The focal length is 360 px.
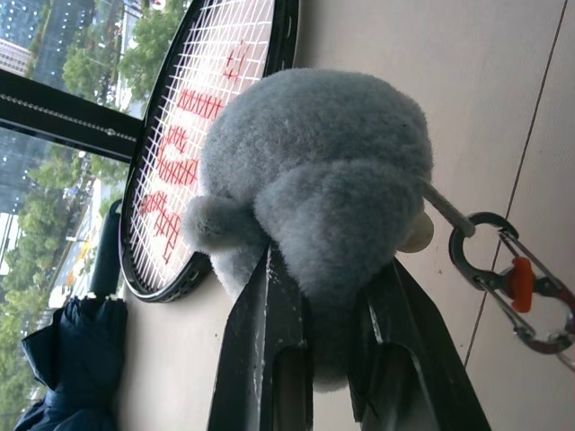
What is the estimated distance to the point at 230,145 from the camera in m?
0.08

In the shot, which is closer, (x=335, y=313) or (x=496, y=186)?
(x=335, y=313)

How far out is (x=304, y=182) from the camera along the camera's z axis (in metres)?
0.07

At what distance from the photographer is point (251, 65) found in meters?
0.28

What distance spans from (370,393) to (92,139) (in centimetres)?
61.6

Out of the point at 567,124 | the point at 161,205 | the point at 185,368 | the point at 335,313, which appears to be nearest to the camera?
the point at 335,313

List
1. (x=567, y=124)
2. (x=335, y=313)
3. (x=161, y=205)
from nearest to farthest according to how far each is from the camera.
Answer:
(x=335, y=313) → (x=567, y=124) → (x=161, y=205)

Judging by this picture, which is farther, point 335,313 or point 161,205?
point 161,205

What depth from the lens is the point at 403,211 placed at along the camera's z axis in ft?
0.22

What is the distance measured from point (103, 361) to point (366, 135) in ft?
1.27

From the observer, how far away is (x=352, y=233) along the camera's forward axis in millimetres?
65

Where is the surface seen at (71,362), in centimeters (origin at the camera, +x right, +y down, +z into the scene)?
(-21.2, 14.1, 34.5)

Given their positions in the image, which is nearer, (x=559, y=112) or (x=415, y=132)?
(x=415, y=132)

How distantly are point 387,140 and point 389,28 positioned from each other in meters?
0.14

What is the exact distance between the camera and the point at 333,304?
0.07 m

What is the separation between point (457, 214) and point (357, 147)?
1.11 inches

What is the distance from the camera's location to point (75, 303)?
370 mm

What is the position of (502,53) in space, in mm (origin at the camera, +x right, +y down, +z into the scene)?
(84, -65, 134)

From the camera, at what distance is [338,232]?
0.212 feet

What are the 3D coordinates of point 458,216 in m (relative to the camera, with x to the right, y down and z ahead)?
(0.038, -0.001, 0.078)

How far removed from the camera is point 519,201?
11.6cm

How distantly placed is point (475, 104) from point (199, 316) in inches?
8.74

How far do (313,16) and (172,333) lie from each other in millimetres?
265
